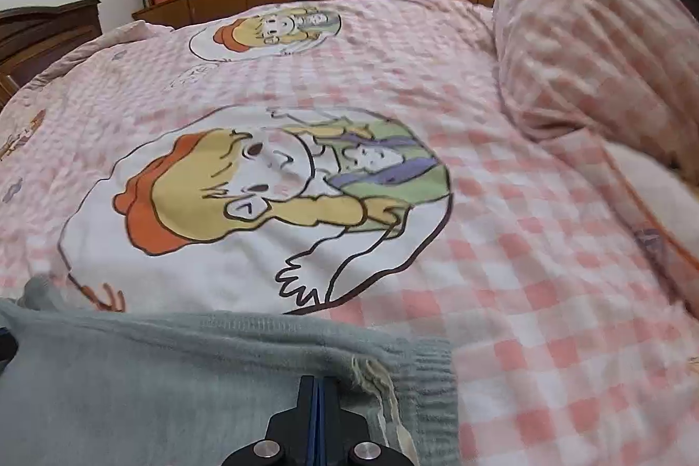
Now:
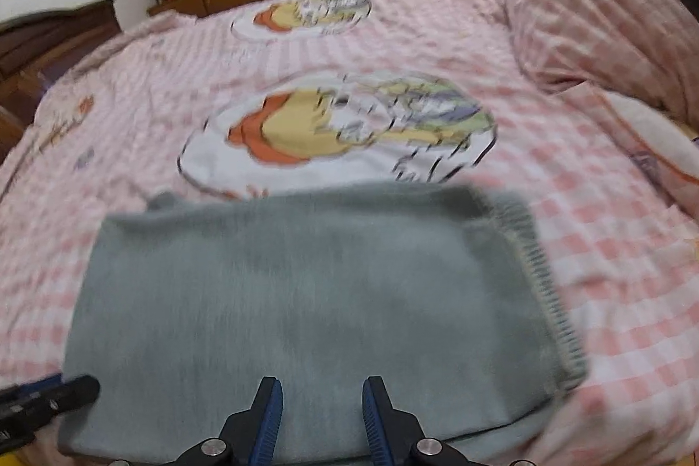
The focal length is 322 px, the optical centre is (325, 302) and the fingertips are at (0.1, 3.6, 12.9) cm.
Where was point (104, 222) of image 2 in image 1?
out of view
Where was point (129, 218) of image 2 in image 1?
[3, 305]
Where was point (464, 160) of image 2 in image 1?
[390, 258]
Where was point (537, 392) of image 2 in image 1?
out of view
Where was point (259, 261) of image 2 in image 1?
[84, 414]
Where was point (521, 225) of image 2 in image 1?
[434, 405]
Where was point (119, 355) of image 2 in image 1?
out of view
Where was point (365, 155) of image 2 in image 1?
[249, 243]
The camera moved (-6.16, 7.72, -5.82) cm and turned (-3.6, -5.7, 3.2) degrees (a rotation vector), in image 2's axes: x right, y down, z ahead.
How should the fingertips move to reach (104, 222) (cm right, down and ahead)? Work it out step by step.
Same point in image 1: out of view, so can't triangulate
Depth ≈ 22.8 cm
Right of the camera ≈ -19.4 cm
Down from the camera ≈ -7.0 cm
From the fingertips = (right, down, depth) - fingertips = (-19.4, -7.0, 22.8) - (0.1, 3.6, 12.9) = (-19.5, -10.6, 9.9) cm
Between the fingers? no
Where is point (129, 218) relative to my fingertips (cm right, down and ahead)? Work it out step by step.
Same point in image 1: (3, 305)
Lens distortion: too large to triangulate
Depth ≈ 22.4 cm
Right of the camera ≈ -16.3 cm
Down from the camera ≈ -6.9 cm
From the fingertips = (right, down, depth) - fingertips = (-16.3, -6.9, 22.4) - (0.1, 3.6, 12.9) = (-16.4, -10.5, 9.5) cm
Between the fingers? no
